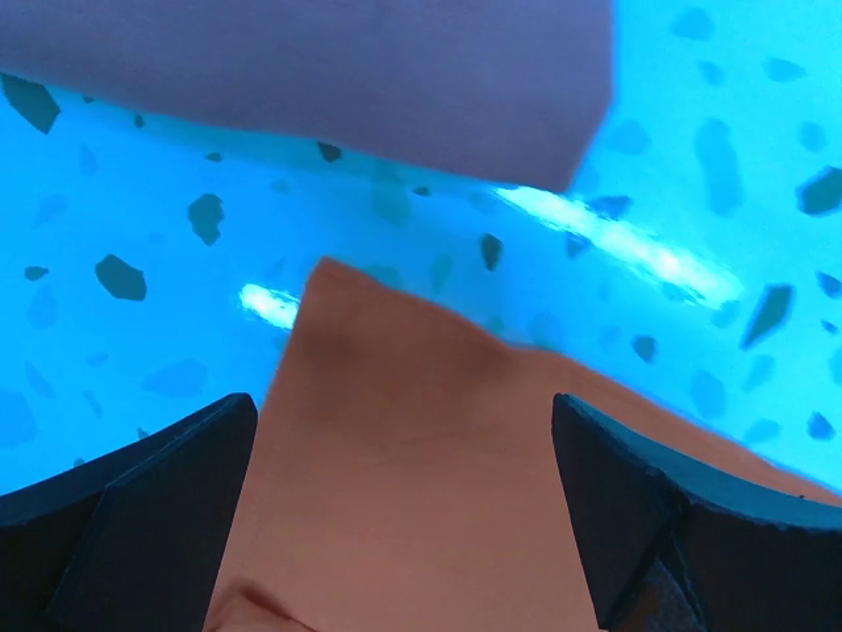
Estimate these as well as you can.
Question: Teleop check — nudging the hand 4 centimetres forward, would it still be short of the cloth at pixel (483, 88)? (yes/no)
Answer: No.

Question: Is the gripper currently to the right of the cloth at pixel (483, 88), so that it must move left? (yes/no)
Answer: No.

